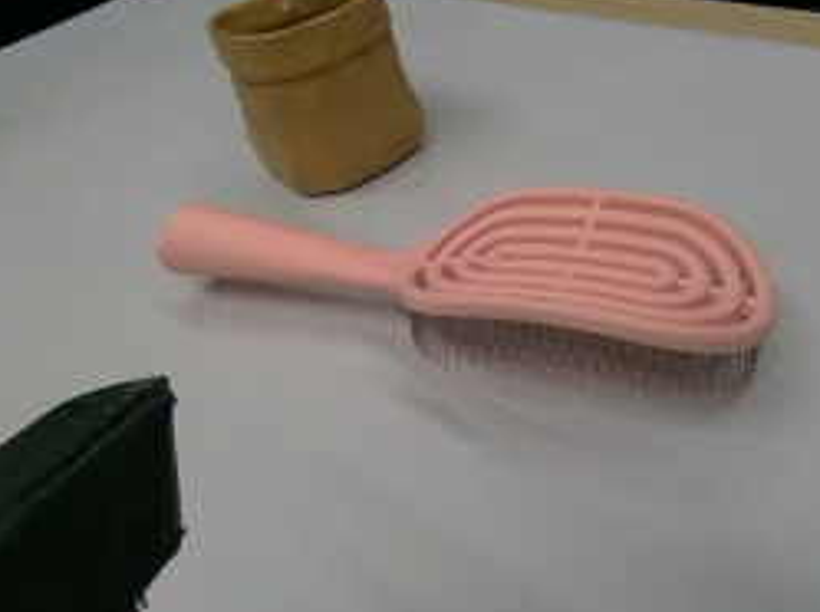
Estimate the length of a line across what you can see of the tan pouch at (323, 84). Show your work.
Actual size ≈ 7.5 cm
Opposite edges: (298, 18), (360, 181)
Size in pixels = √((360 − 298)² + (181 − 18)²) = 174 px
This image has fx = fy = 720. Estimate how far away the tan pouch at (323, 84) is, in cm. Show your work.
Distance from the camera = focal length × actual size ÷ size in pixels = 720 × 7.5 ÷ 174 = 31.0 cm
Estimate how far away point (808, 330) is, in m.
0.228
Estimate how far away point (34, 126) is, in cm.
46.0
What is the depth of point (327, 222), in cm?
32.2
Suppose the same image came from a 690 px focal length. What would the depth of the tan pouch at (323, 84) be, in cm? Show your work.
Distance from the camera = focal length × actual size ÷ size in pixels = 690 × 7.5 ÷ 174 = 29.7 cm
